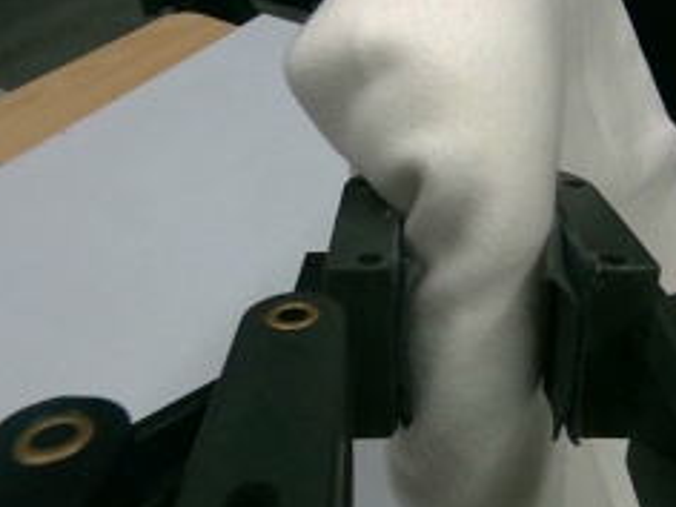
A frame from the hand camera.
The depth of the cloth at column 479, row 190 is 9 cm.
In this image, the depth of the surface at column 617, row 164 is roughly 15 cm.
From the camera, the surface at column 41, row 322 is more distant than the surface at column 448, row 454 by 21 cm.
